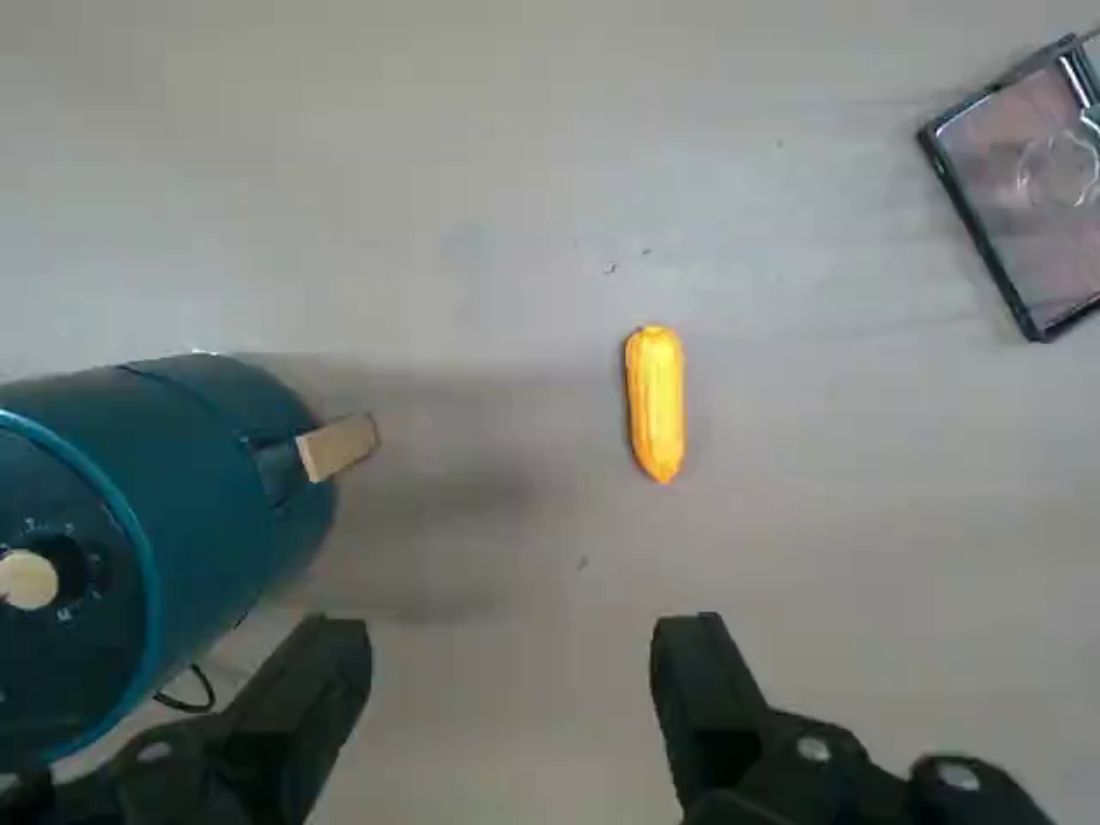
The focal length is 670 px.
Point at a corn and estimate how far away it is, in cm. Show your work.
Location: (655, 353)
Endpoints: (654, 327), (654, 476)
Span in the image = 476 - 327 = 149 px
True span: about 12.7 cm
Distance = focal length * true span / span in the image = 670 * 12.7 / 149 = 57.1 cm
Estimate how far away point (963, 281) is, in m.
0.565
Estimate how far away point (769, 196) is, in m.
0.558
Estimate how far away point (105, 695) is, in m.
0.368
